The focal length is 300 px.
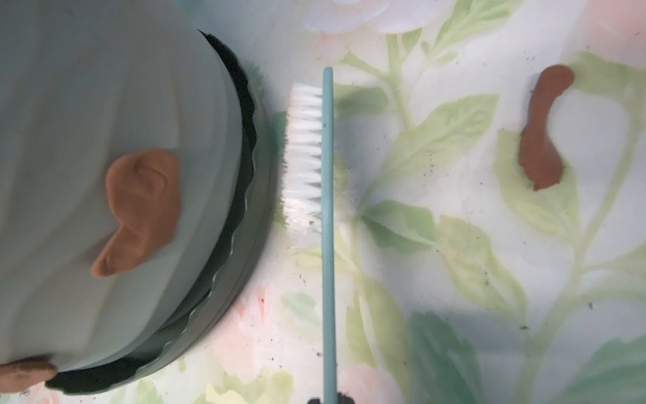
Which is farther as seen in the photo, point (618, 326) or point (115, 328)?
point (115, 328)

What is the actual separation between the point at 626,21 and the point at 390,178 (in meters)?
0.109

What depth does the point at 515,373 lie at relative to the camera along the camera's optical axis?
104 millimetres

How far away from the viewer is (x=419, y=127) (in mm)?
152

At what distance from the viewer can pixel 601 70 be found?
13.0 centimetres

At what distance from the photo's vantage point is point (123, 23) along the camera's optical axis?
10.8 centimetres

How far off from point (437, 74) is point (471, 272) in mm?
93

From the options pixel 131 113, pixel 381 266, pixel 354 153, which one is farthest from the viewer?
pixel 354 153

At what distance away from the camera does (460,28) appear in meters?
0.162

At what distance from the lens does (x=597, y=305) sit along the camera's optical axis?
10.3 cm

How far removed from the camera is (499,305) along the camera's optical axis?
11.4 centimetres

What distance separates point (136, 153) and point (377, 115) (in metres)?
0.112

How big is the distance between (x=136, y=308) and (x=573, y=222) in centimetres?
17.4

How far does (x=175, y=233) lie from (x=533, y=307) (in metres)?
0.139

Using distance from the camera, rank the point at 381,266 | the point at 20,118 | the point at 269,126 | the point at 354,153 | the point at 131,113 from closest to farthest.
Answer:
the point at 20,118
the point at 131,113
the point at 381,266
the point at 354,153
the point at 269,126

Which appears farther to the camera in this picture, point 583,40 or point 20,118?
point 583,40

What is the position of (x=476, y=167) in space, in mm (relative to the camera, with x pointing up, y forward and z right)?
(14, 135, 68)

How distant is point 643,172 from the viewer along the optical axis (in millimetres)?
112

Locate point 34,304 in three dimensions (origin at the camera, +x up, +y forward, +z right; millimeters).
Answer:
(-31, 94, -94)

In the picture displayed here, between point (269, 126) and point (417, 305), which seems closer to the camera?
point (417, 305)

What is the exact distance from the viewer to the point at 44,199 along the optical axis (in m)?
0.089

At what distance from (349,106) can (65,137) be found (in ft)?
0.415

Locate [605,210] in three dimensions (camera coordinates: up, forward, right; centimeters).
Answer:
(-0.3, 11.2, 10.4)
